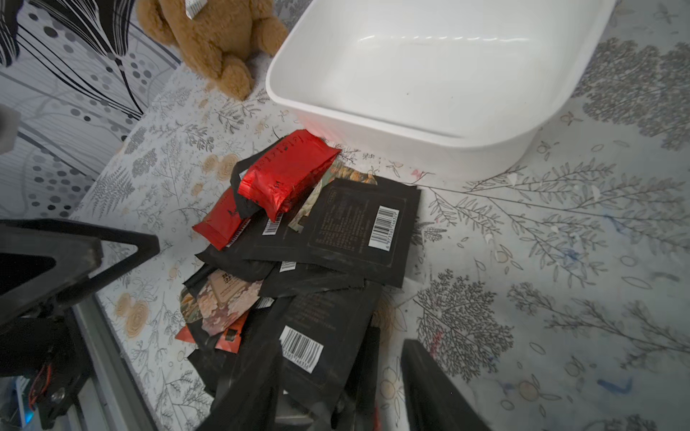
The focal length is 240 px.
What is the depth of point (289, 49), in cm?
25.3
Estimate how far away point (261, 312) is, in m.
0.203
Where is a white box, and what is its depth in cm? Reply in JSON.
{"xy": [429, 74], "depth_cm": 23.9}
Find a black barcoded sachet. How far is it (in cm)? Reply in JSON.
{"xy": [321, 336], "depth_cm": 15.9}
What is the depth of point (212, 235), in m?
0.250
